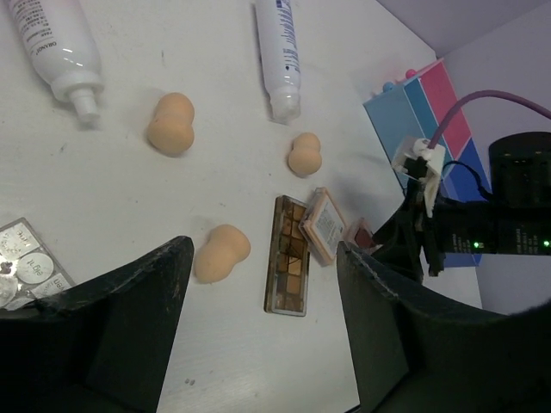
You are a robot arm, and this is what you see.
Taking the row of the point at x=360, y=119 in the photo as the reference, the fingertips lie below it.
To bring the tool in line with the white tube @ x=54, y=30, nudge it left.
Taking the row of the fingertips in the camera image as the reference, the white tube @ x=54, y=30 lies above it.
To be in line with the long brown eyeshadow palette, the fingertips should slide 2.1cm to the right.
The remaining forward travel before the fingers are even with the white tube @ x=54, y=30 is 15.0cm.
